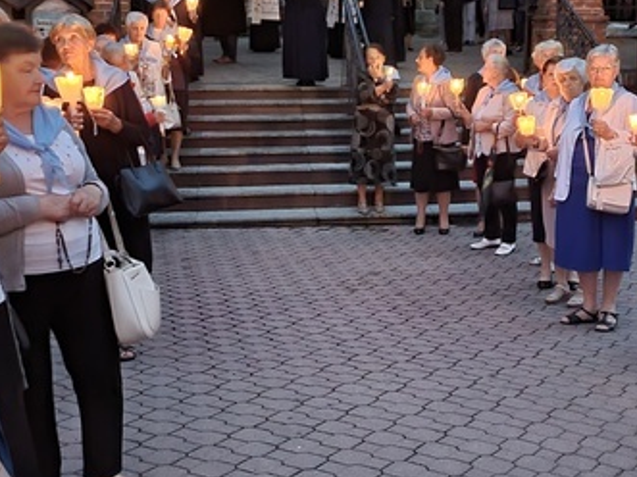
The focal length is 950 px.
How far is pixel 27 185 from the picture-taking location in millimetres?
3941

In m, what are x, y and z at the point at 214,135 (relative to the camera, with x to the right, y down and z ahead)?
(-1.34, -1.34, 12.42)

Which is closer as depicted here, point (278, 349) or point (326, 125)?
point (278, 349)

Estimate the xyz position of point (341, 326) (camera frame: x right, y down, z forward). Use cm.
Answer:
(18, 65, 719)

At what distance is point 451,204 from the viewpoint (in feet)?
37.1

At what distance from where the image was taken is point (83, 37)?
546cm

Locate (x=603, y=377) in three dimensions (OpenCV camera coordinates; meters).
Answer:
(1.81, 0.89, 6.01)

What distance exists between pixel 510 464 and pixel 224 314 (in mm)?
3314

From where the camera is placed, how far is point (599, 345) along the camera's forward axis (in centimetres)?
666

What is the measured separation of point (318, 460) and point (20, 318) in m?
1.71

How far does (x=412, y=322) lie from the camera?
284 inches

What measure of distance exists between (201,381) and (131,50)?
4.02 m

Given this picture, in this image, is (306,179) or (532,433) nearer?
(532,433)

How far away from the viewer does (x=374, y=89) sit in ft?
33.6

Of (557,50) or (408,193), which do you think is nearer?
(557,50)

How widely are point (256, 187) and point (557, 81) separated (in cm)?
503

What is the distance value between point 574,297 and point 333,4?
9.79 meters

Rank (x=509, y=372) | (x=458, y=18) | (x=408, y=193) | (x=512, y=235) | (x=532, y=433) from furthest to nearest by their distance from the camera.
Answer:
(x=458, y=18), (x=408, y=193), (x=512, y=235), (x=509, y=372), (x=532, y=433)

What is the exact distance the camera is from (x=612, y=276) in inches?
274

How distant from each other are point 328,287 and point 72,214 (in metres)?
4.57

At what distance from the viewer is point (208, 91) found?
13.3 meters

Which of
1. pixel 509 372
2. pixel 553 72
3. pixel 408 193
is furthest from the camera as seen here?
pixel 408 193

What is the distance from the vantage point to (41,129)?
13.1ft
